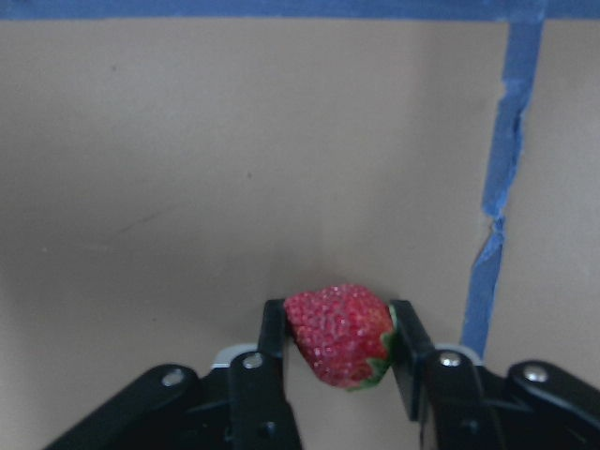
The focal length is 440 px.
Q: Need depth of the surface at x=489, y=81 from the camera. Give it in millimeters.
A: I'd estimate 126 mm.
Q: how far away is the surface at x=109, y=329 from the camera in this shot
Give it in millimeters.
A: I'd say 150 mm.
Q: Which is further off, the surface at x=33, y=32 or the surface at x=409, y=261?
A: The surface at x=409, y=261 is deeper.
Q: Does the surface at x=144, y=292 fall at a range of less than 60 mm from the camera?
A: No
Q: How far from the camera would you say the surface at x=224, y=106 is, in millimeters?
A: About 125 mm from the camera.
